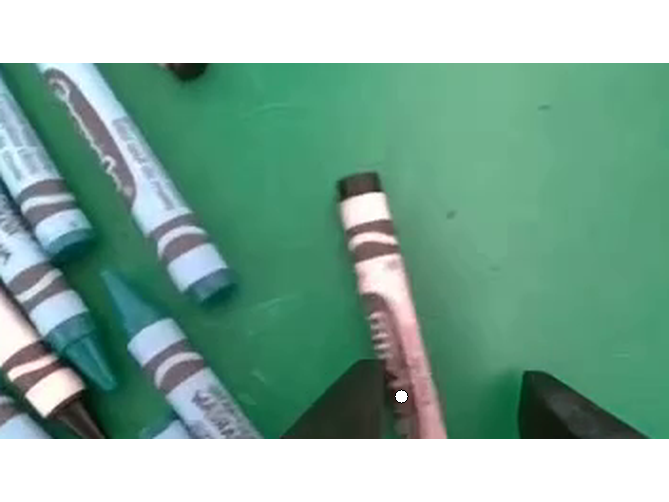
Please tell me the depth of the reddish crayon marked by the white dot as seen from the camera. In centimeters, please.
10.9 centimetres
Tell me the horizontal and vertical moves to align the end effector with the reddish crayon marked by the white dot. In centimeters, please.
left 0.9 centimetres / up 0.1 centimetres
